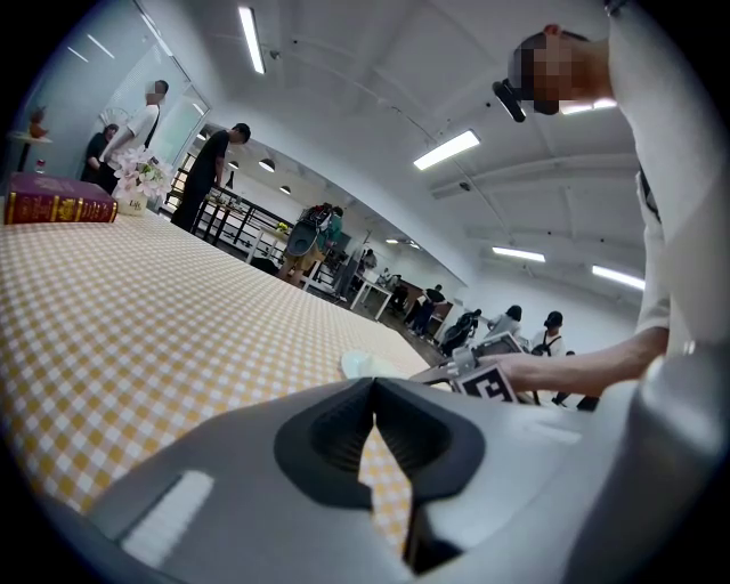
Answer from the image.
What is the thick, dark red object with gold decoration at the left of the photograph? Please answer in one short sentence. It is a thick book.
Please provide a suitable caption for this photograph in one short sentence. A gripper is held over a checkered tablecloth in a bright room where several people are at work.
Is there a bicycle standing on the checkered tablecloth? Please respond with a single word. No
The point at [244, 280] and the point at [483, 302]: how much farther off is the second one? 4.05m.
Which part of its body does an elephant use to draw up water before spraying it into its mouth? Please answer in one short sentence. An elephant uses its trunk to draw up water.
